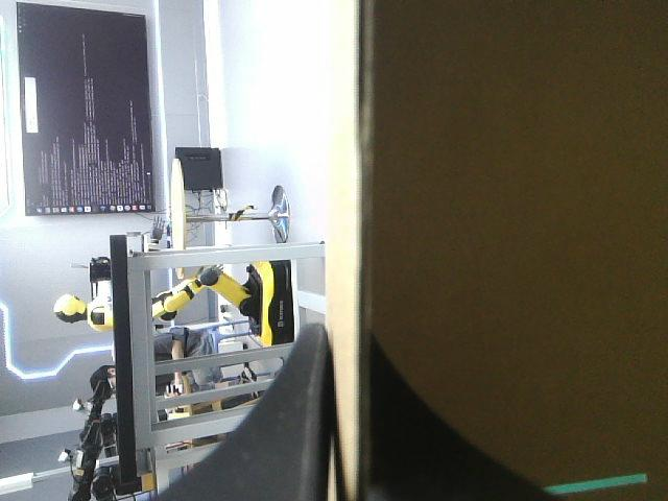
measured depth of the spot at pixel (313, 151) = 2.27 m
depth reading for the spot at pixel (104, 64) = 4.05 m
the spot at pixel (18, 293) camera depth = 3.82 m
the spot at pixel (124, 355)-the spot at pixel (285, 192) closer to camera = the spot at pixel (124, 355)
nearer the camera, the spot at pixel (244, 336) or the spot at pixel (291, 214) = the spot at pixel (291, 214)
